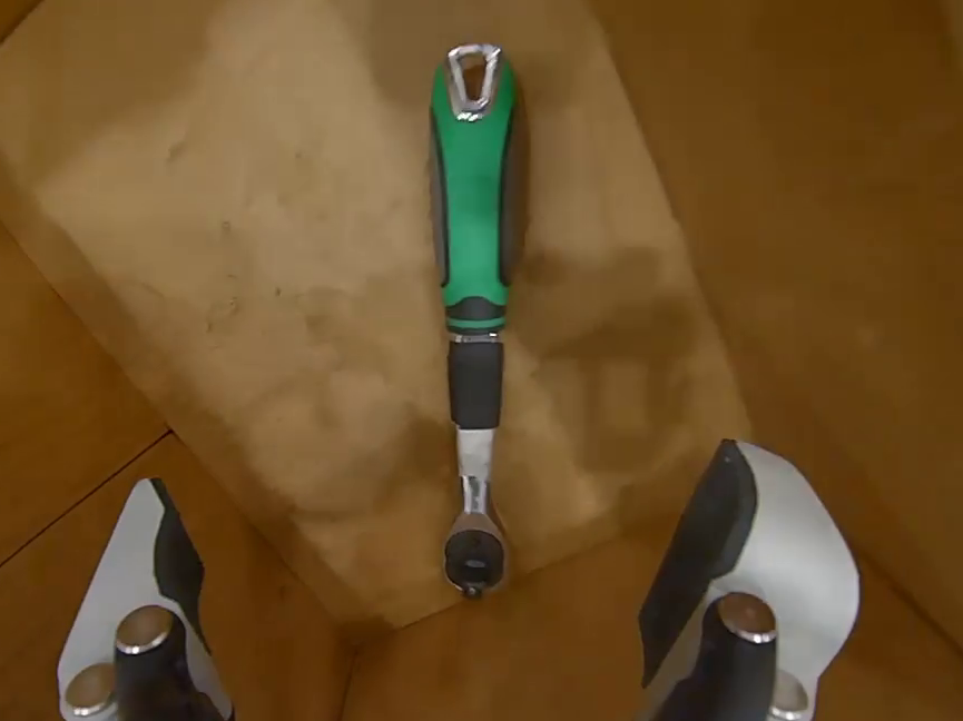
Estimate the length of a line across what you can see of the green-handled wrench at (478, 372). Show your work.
Physical size ~ 19.6 cm
Edge pixels: (478, 45), (478, 595)
Size in pixels = 595 - 45 = 550 px
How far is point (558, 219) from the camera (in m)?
0.193
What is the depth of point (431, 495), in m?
0.242
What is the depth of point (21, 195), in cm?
19.1
